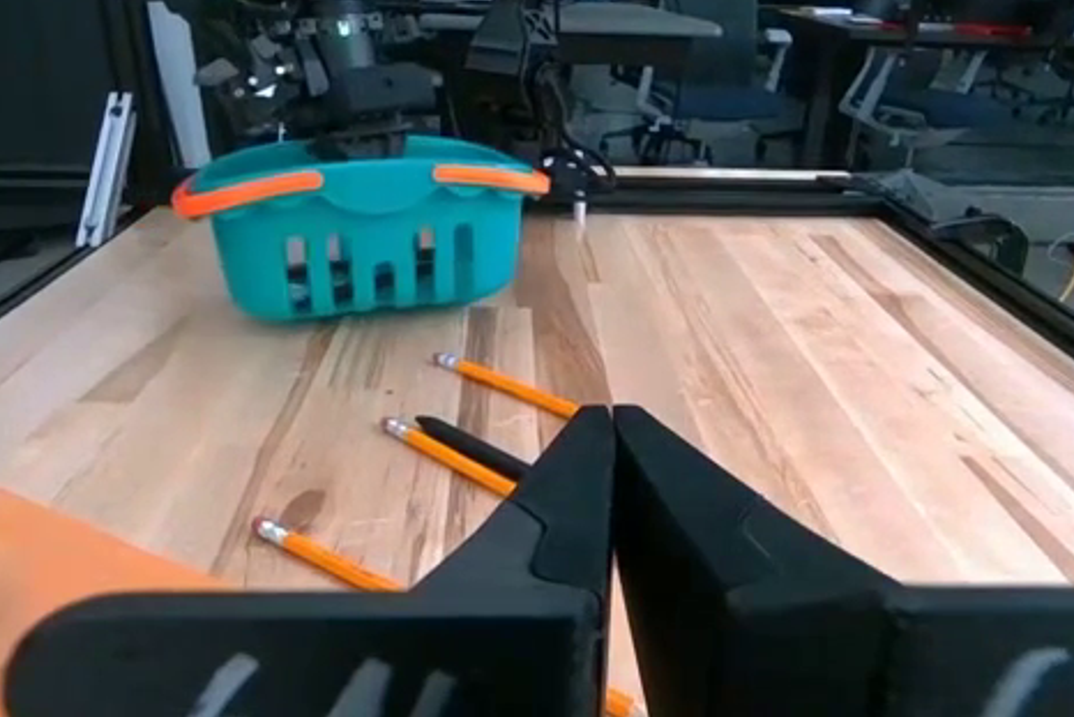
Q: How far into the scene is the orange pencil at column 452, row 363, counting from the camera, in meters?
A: 0.465m or so.
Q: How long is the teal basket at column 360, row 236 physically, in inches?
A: Looks like 7.5in.
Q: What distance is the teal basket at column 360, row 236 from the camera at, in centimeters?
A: Maybe 46.1cm.
